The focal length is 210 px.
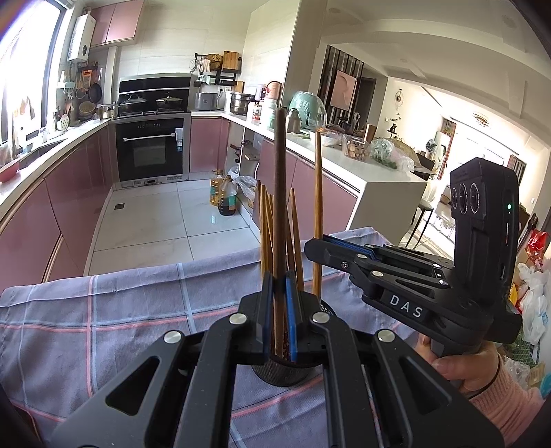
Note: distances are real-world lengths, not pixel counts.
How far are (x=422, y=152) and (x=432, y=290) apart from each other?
225.07 inches

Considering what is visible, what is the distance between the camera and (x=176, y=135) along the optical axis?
1.880 metres

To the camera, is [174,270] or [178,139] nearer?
[174,270]

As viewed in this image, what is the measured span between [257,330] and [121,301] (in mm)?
312

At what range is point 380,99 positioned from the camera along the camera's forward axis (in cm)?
351.1

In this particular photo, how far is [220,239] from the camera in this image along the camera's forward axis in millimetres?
1544

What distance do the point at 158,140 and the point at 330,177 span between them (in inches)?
73.29

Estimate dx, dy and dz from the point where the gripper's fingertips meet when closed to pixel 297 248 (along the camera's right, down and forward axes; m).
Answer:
(0.017, -0.014, 0.044)

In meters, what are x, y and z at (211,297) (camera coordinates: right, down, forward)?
(-0.104, 0.119, 0.314)

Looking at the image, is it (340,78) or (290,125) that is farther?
(340,78)

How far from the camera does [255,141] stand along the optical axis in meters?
1.498

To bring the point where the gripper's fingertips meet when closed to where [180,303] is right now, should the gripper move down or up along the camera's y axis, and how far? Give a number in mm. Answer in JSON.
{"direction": "down", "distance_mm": 91}

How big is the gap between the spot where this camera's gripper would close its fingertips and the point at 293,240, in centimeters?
5.5

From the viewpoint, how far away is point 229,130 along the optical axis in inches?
74.67

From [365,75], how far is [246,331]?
4.604 meters

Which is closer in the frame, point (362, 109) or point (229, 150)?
point (229, 150)

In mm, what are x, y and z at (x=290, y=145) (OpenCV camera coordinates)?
(68, -387, 1011)

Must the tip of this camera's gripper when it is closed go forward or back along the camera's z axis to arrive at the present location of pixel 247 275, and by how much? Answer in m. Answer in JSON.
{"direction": "forward", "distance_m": 0.233}

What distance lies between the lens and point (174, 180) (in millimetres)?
2144

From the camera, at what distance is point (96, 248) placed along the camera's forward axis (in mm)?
1146

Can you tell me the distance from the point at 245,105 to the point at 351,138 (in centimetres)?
126.0

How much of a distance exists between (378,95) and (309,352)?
483.1cm

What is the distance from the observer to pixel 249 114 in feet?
5.682

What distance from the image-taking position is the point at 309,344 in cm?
6.8

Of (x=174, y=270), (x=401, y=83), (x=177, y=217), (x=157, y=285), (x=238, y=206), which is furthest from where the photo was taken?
(x=401, y=83)

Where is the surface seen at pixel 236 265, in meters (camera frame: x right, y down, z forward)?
(-0.073, 0.076, 0.375)

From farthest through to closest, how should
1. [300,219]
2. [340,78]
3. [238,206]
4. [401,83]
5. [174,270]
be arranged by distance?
[401,83], [340,78], [238,206], [300,219], [174,270]
